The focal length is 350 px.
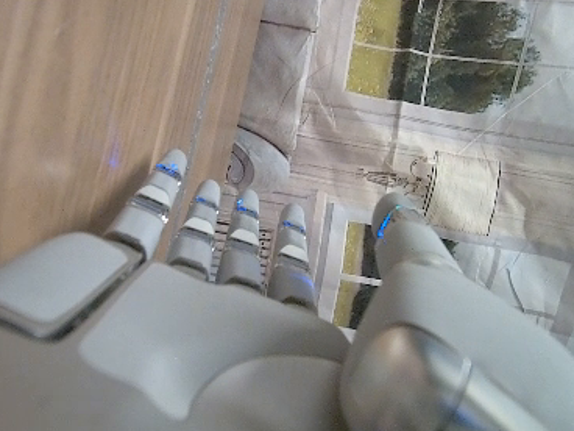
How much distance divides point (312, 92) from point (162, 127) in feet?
1.334

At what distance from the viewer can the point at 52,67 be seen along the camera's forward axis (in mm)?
96

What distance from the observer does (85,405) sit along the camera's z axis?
48 mm

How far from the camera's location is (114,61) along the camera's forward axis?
13.0 centimetres

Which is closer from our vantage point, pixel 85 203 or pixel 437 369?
pixel 437 369

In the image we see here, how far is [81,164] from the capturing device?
0.123 m

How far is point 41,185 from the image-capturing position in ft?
0.335

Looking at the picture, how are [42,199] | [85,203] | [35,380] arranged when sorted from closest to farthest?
[35,380], [42,199], [85,203]

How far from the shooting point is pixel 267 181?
571 millimetres

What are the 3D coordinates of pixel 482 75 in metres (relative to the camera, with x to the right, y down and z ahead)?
(0.304, -0.203, 0.569)

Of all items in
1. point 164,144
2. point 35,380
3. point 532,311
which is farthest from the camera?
point 532,311

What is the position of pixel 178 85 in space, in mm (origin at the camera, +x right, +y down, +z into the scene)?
(-70, -77, 214)

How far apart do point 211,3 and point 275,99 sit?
0.322 m

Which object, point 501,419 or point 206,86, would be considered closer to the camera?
point 501,419

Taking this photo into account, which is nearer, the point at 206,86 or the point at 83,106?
the point at 83,106

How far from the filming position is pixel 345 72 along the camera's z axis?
568 millimetres

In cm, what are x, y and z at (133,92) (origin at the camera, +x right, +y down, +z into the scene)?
(-7.1, -5.2, 15.4)

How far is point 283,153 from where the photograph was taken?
57.4 cm

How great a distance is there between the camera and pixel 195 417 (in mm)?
53

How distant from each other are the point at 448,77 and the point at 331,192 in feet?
0.821

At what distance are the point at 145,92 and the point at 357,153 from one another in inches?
17.89

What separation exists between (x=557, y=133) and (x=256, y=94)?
0.466 metres

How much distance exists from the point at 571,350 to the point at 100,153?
76.4 cm
